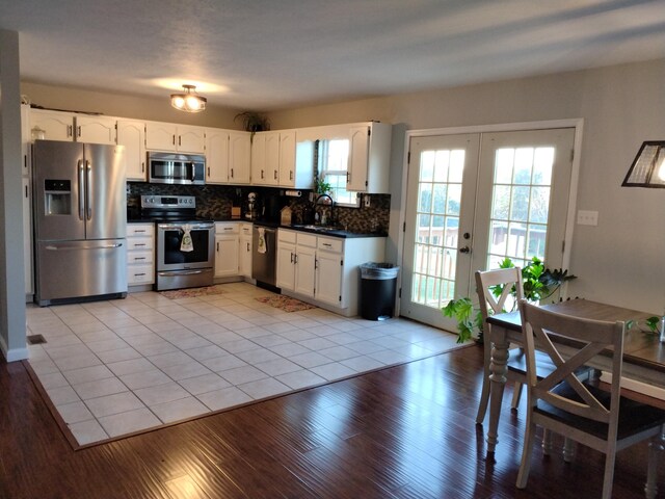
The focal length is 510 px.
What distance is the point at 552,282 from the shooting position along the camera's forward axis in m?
4.04

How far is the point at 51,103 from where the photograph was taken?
5.89 meters

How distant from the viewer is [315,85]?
16.9 feet

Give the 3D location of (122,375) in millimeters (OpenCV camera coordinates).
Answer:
(-1504, 903, 3650)

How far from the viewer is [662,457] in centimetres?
287

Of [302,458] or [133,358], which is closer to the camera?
[302,458]

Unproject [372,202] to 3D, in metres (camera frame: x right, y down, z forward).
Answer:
(0.46, -0.54, 5.82)

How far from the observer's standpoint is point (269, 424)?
3.04m

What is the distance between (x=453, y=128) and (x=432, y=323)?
1.96 meters

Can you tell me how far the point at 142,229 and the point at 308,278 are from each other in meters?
2.10

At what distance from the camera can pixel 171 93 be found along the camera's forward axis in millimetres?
5898

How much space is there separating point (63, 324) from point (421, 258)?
11.6 feet

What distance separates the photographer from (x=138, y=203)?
6.60 metres

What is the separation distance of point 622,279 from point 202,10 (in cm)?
339

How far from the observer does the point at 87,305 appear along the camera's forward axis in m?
5.59

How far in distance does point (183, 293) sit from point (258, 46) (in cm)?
353

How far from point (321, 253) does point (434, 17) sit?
3171 mm

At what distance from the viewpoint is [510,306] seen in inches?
177

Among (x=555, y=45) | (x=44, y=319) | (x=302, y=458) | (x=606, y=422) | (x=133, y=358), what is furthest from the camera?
(x=44, y=319)

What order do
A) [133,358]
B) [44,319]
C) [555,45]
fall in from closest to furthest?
[555,45] < [133,358] < [44,319]

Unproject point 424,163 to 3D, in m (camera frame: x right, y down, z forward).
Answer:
(0.94, -0.87, 5.20)

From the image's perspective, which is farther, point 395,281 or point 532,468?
point 395,281
